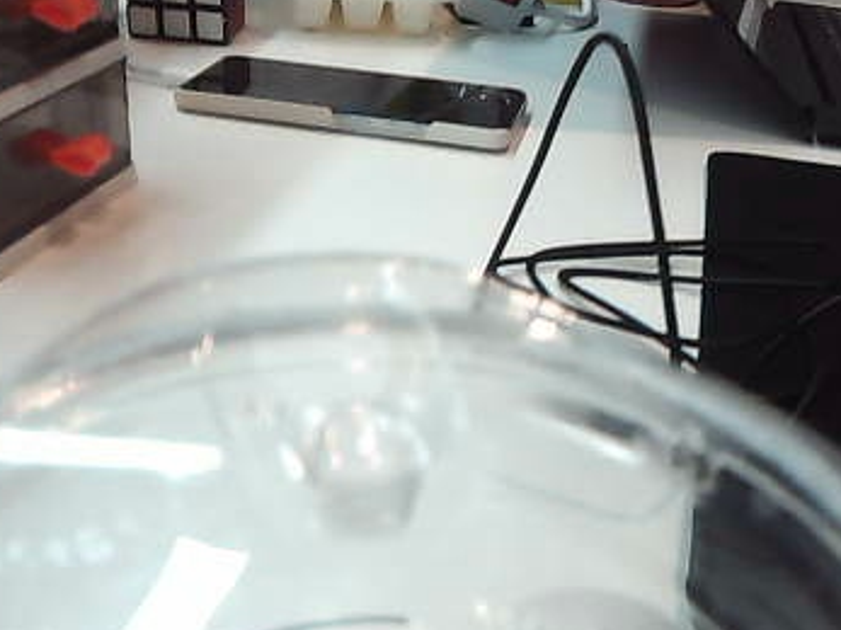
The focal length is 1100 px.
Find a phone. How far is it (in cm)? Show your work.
Pixel: (454, 112)
Edge pixels: (187, 80), (523, 122)
Apparent span = √((523 - 187)² + (122 - 80)²) = 339 px
Real span ≈ 16.6 cm
Distance from the camera = focal length × real span / apparent span = 1100 × 16.6 / 339 = 53.9 cm
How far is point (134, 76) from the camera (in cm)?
57.0
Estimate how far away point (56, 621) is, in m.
0.242
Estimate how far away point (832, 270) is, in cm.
41.0
